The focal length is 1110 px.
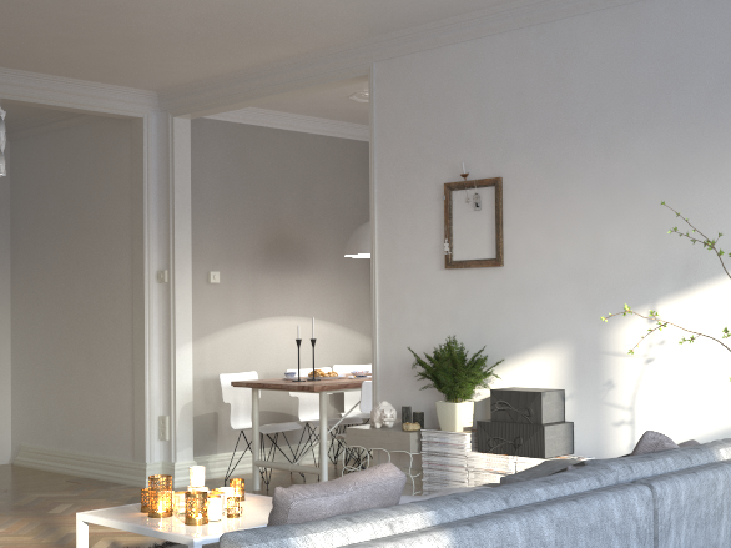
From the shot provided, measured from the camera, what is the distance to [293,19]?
19.5ft

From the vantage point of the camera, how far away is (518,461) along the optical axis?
210 inches

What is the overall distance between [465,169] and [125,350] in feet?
10.8

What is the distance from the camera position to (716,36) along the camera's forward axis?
4.93 metres

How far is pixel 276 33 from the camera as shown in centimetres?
625

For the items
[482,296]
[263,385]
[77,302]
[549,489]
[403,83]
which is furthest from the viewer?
[77,302]

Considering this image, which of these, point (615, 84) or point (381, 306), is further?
point (381, 306)

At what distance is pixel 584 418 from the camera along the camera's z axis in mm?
5399

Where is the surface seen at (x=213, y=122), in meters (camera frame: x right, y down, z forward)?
(-1.13, -1.13, 8.35)

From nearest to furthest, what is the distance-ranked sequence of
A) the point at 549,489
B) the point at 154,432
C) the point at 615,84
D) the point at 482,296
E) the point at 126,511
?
the point at 549,489, the point at 126,511, the point at 615,84, the point at 482,296, the point at 154,432

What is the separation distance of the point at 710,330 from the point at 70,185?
5.40 m

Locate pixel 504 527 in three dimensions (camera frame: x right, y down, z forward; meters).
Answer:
(0.35, 0.64, 2.78)

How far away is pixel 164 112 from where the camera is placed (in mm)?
7978

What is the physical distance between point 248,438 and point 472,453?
3.26 meters

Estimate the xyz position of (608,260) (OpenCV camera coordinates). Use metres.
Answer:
(1.17, -0.07, 5.32)

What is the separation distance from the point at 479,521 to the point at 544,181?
310cm

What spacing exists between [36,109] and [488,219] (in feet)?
13.9

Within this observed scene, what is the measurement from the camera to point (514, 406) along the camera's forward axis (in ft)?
17.9

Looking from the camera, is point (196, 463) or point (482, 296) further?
point (196, 463)

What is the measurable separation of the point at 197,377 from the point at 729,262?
4429mm

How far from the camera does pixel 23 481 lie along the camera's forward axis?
324 inches

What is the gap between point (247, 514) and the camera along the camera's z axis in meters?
3.93

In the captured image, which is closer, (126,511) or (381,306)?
(126,511)
